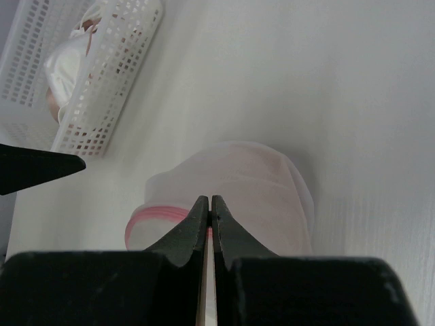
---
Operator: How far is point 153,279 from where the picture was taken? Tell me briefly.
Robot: Depth: 3.3 cm.
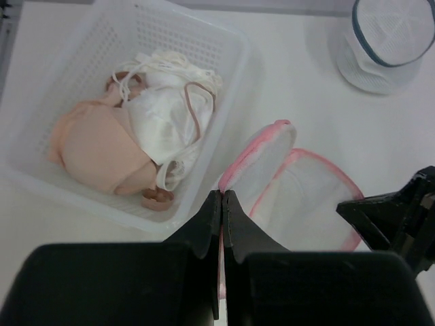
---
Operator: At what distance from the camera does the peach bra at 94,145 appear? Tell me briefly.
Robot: About 37.8 cm from the camera.
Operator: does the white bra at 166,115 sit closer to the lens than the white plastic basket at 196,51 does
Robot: yep
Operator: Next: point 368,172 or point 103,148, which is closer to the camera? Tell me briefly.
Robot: Closer: point 103,148
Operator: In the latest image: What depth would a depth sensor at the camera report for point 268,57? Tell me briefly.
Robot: Point 268,57 sits about 55.1 cm away.
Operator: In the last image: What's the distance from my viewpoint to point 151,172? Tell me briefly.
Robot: The depth is 39.7 cm.
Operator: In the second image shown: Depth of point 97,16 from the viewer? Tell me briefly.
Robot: Approximately 42.1 cm.
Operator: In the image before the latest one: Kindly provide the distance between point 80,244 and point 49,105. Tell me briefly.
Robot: 24.7 cm or so.
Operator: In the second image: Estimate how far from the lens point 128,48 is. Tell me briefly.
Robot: The depth is 50.1 cm.
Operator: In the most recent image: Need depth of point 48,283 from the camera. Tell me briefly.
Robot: It's 3.2 cm away.
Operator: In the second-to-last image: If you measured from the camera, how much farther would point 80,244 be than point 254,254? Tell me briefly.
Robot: About 39.3 cm.
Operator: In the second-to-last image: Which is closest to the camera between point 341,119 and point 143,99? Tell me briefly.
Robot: Point 341,119, I think.
